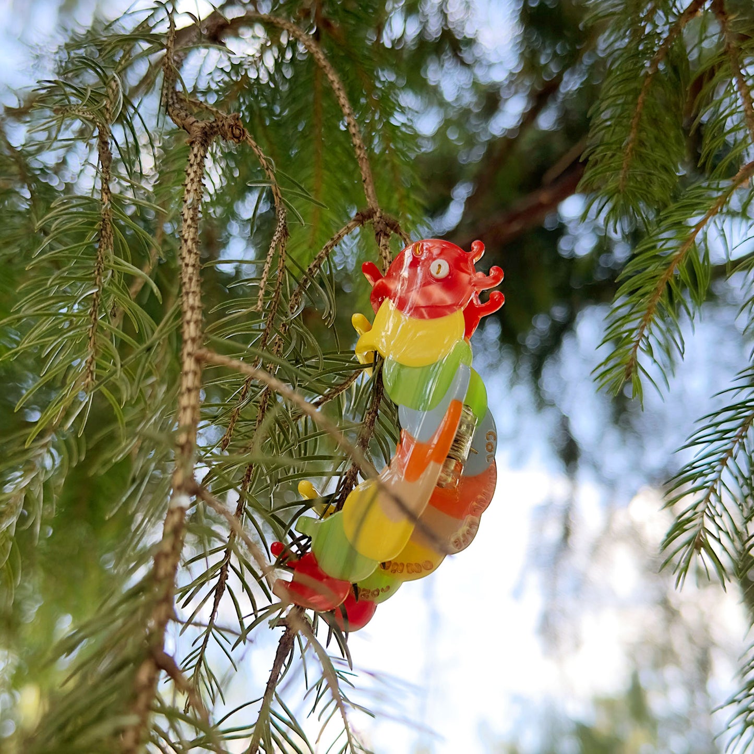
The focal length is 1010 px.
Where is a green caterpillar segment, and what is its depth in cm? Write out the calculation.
Location: (423, 379)
Edge pixels: (387, 395), (470, 358)
Apparent size = sqrt((470 - 387)^2 + (395 - 358)^2) = 91 px
True size: about 2.1 cm
Distance = focal length * true size / apparent size = 1010 * 2.1 / 91 = 23.3 cm
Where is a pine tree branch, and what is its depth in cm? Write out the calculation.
Location: (104, 237)
Edge pixels: (88, 391), (113, 81)
Apparent size = sqrt((113 - 88)^2 + (391 - 81)^2) = 311 px
True size: about 7.2 cm
Distance = focal length * true size / apparent size = 1010 * 7.2 / 311 = 23.4 cm
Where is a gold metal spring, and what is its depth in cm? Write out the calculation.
Location: (458, 449)
Edge pixels: (446, 486), (470, 408)
Apparent size = sqrt((470 - 446)^2 + (486 - 408)^2) = 82 px
True size: about 1.9 cm
Distance = focal length * true size / apparent size = 1010 * 1.9 / 82 = 23.4 cm
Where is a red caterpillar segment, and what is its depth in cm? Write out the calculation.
Location: (435, 282)
Edge pixels: (364, 274), (498, 284)
Apparent size = sqrt((498 - 364)^2 + (284 - 274)^2) = 134 px
True size: about 3.2 cm
Distance = focal length * true size / apparent size = 1010 * 3.2 / 134 = 24.1 cm
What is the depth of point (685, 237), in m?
0.29
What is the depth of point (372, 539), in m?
0.22
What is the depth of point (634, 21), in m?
0.32
